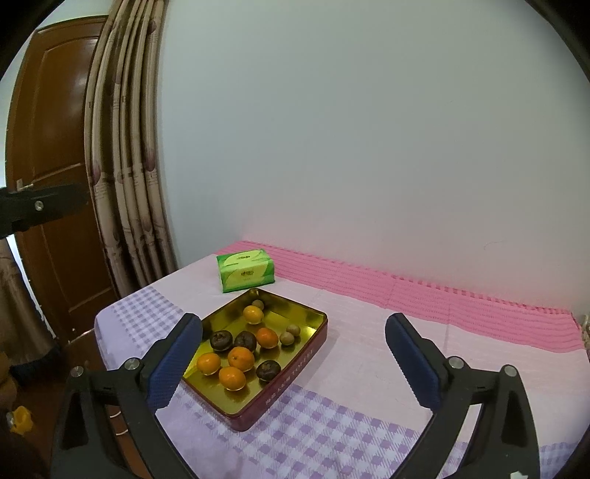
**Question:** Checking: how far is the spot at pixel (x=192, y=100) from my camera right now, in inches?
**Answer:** 29.8 inches.

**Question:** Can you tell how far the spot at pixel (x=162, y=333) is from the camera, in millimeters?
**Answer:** 376 millimeters.

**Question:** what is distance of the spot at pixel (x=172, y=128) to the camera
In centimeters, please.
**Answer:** 89.9 centimeters.

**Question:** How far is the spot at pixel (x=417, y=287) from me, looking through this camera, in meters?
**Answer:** 0.500 meters.

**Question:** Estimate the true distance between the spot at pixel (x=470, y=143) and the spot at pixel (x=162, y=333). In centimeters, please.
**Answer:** 76.4 centimeters.

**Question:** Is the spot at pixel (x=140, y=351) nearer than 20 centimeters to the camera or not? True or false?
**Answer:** False.

